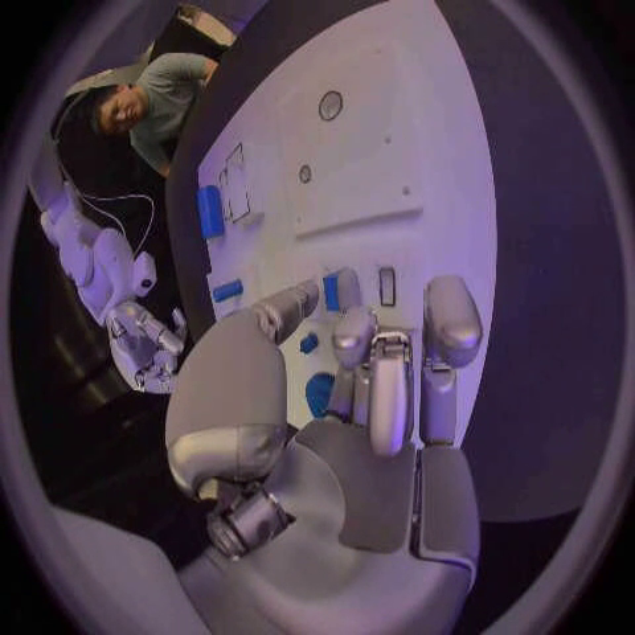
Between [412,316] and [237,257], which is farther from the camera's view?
[237,257]

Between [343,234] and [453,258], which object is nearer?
[453,258]

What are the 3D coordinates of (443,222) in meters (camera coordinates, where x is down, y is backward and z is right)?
(-0.051, -0.095, 0.083)

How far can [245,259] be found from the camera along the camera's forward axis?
22.6 cm

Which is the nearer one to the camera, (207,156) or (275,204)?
(275,204)

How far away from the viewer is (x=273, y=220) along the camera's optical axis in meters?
0.18

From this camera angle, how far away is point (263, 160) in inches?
6.57

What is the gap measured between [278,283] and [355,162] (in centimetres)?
12.8

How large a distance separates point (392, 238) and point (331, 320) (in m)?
0.08

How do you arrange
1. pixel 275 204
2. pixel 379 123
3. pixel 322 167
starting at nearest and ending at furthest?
pixel 379 123
pixel 322 167
pixel 275 204

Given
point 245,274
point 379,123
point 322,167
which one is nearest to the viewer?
point 379,123

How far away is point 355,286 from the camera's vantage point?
5.20 inches

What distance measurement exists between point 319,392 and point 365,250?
12.7 centimetres

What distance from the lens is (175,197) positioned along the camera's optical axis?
39.3cm

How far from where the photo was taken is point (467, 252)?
0.09 meters

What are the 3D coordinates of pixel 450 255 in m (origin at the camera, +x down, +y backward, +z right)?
(-0.033, -0.098, 0.088)

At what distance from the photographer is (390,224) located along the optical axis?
0.385 feet

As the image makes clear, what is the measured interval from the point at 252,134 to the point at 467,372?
0.973 feet

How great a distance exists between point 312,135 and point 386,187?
0.246 ft

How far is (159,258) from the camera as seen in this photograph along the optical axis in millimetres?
502

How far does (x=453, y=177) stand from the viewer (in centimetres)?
8.3

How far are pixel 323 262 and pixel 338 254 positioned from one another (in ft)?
0.05

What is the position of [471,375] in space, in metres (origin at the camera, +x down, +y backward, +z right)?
(0.035, -0.105, 0.118)
